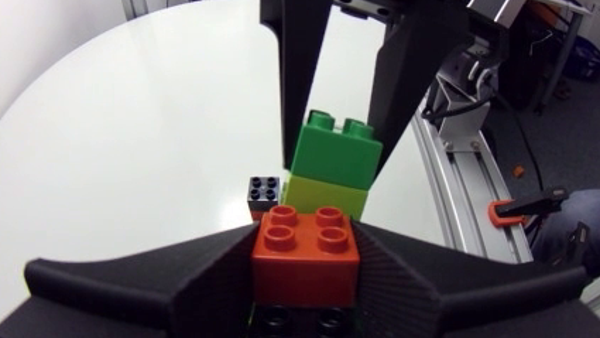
Depth check: which is nearer the camera, the spot at [261, 277] or the spot at [439, 47]? the spot at [261, 277]
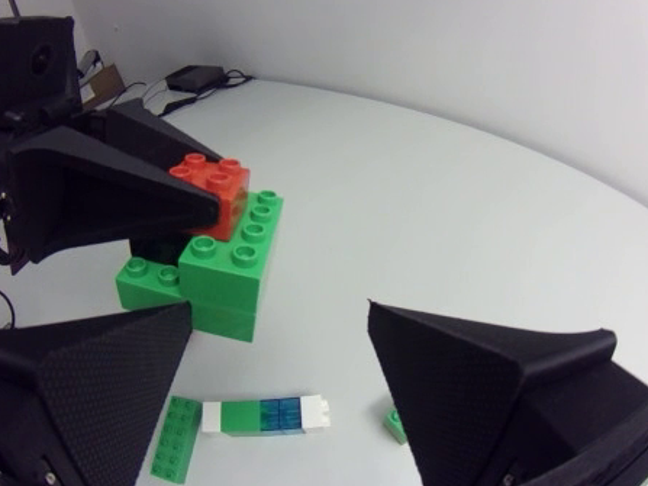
Depth check: which is nearer the camera, the spot at [300, 483] or the spot at [150, 266]? the spot at [150, 266]
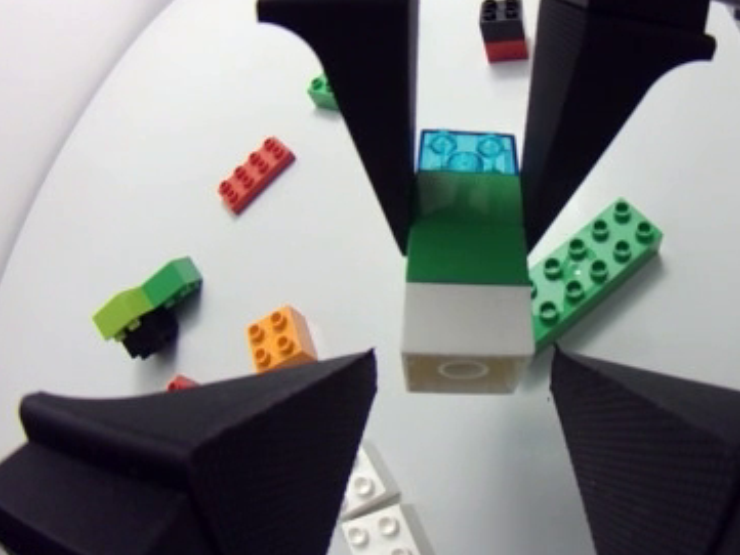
Depth check: which is nearer the camera, the spot at [663, 545] or the spot at [177, 271]? the spot at [663, 545]
